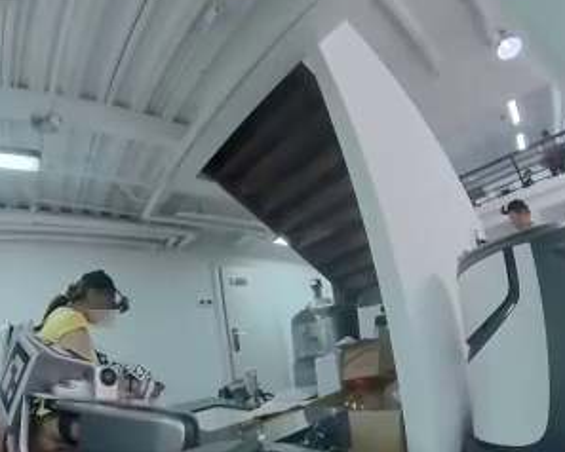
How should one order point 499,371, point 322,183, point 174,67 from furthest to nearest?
1. point 322,183
2. point 174,67
3. point 499,371

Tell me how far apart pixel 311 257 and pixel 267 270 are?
1503mm

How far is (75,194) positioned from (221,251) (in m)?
2.070

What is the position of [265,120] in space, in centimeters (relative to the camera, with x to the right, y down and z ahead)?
(-12.0, -79.9, 221.3)

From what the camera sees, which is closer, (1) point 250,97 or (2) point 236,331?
(1) point 250,97

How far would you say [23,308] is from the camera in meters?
2.275

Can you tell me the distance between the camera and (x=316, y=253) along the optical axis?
120.96 inches

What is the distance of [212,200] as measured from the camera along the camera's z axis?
315.6cm

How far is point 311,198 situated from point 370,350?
1.496 metres

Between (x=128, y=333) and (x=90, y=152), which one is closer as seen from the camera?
(x=90, y=152)

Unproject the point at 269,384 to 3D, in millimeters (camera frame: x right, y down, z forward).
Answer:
(-163, 2198, 3613)

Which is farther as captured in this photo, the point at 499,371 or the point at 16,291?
the point at 16,291

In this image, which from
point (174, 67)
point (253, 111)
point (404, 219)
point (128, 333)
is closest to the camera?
point (404, 219)

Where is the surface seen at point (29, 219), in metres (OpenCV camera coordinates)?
(-2.443, -0.205, 2.291)

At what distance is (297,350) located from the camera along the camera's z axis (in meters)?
2.371

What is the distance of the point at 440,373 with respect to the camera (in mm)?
1037

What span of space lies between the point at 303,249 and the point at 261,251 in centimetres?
159.1

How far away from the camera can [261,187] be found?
2.709 m

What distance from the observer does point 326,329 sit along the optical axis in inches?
89.22

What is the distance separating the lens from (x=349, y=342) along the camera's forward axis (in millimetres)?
1680

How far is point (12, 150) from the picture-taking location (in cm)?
153.1

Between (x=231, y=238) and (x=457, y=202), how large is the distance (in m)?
2.978

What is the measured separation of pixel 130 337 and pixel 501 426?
332.3cm
